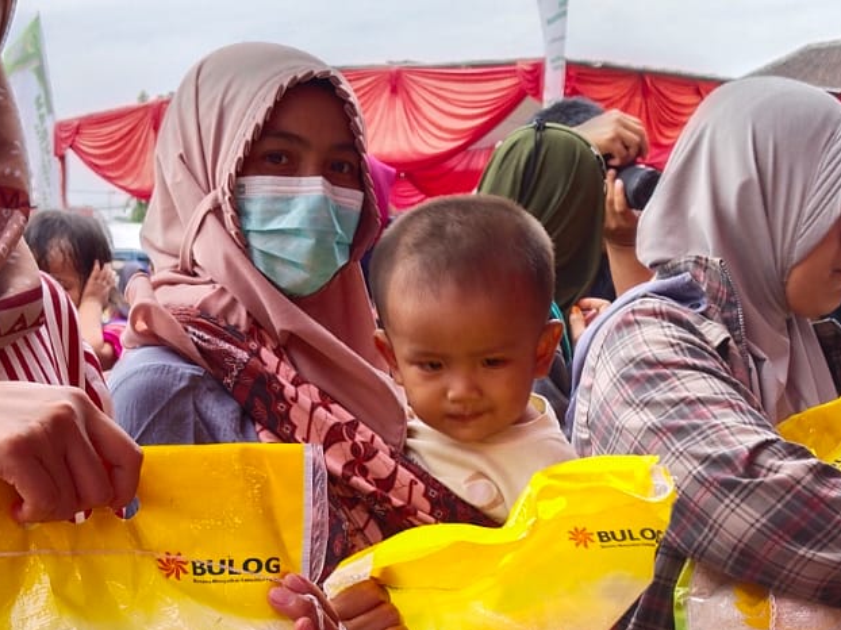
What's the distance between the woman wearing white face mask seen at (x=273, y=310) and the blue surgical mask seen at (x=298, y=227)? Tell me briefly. Looks like 0.09 metres.
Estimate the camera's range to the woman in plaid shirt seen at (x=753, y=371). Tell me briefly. It's roughly 1.99 metres from the lens.
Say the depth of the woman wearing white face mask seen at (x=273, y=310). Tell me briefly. The woman wearing white face mask seen at (x=273, y=310) sits about 1.84 metres away.
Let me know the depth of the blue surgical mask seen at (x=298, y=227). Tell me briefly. Roughly 1.85 metres from the viewpoint.
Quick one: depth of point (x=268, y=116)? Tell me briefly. Roughly 1.86 metres from the viewpoint.
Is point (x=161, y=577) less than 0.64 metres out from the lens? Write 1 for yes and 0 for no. 0
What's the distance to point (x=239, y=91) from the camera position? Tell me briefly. Around 1.86 metres.
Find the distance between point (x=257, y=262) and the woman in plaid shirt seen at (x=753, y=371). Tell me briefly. Roughly 0.59 metres.
